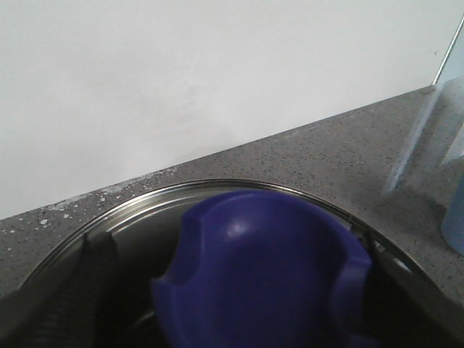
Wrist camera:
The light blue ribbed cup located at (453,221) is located 32.5 centimetres from the end effector's fingertips.
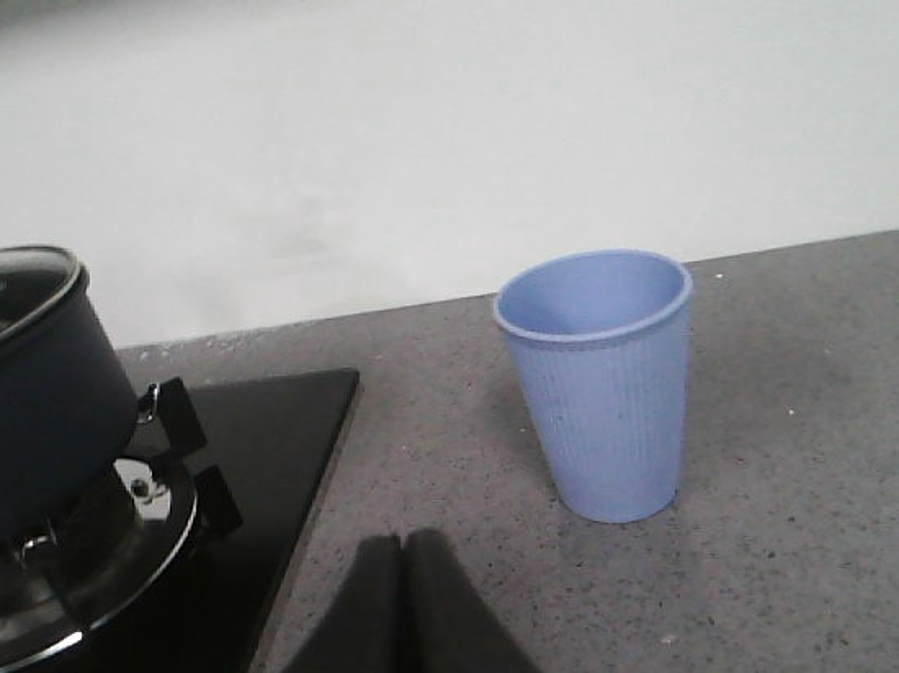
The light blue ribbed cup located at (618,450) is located 23.0 centimetres from the end effector's fingertips.
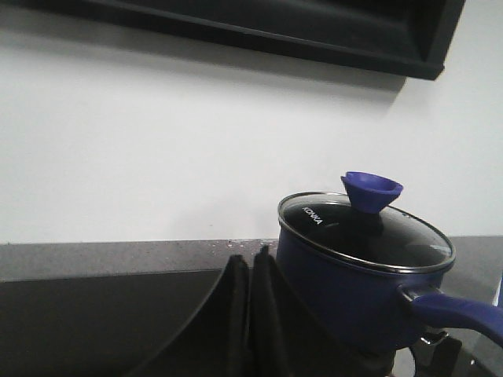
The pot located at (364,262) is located 21.0 centimetres from the end effector's fingertips.
